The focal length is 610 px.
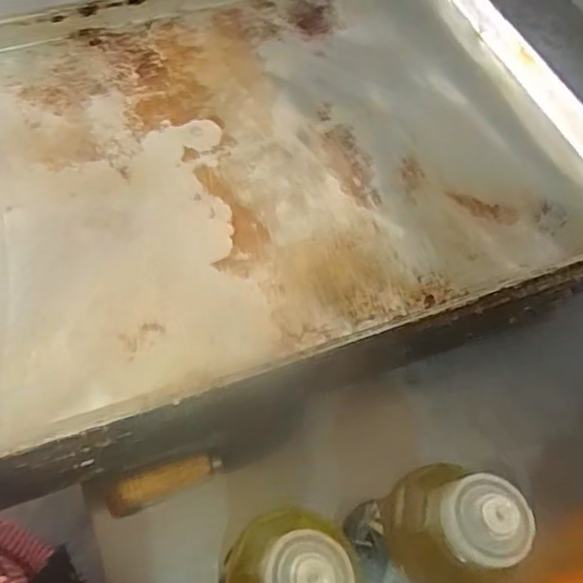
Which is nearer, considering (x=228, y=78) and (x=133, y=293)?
(x=133, y=293)

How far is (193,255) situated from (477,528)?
26.9 cm

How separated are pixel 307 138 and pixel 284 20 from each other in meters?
0.16

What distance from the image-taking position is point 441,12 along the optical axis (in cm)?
63.8

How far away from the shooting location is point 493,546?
0.31m

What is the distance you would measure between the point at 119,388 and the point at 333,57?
1.276 feet

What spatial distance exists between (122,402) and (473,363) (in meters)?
0.33

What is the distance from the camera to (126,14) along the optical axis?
571 mm

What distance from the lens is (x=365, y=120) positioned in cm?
56.1

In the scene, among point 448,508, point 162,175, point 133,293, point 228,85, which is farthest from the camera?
point 228,85

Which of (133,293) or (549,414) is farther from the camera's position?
(549,414)

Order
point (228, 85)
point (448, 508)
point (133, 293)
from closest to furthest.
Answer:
point (448, 508) < point (133, 293) < point (228, 85)

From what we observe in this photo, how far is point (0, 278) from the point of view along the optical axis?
0.44 meters

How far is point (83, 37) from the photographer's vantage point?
56.3cm

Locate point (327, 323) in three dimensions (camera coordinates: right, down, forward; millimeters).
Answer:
(22, 20, 467)

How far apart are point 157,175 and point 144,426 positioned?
211mm

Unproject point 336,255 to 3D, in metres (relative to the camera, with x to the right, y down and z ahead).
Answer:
(0.031, -0.032, 0.494)

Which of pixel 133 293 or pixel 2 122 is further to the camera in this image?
pixel 2 122

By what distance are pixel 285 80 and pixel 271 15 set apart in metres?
0.10

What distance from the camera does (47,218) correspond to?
466 millimetres

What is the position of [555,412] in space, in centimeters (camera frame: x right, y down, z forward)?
(22.8, 10.2, 59.4)

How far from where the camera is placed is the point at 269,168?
523mm

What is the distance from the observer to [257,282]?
18.57 inches
